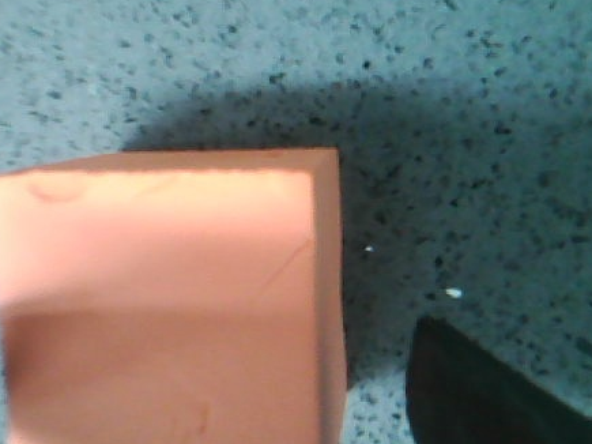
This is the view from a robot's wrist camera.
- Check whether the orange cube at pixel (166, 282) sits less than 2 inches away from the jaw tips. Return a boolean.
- True
